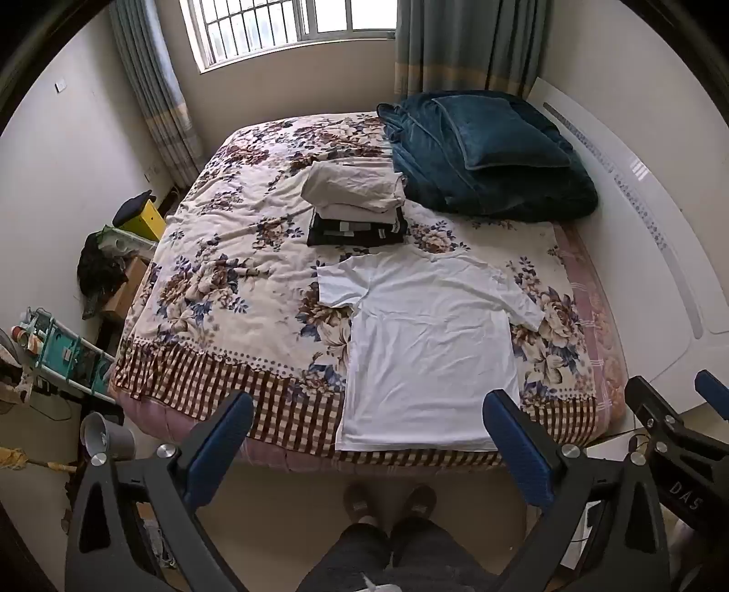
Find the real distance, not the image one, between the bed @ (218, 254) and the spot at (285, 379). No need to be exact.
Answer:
About 48 cm, straight-line.
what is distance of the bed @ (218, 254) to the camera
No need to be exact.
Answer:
I'd estimate 80 cm.
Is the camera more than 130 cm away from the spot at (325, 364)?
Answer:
no
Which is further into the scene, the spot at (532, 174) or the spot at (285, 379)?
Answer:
The spot at (532, 174) lies farther out.
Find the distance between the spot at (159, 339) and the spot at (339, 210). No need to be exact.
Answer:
Best guess: 66 cm.
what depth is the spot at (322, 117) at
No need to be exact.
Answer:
That's 123 cm.
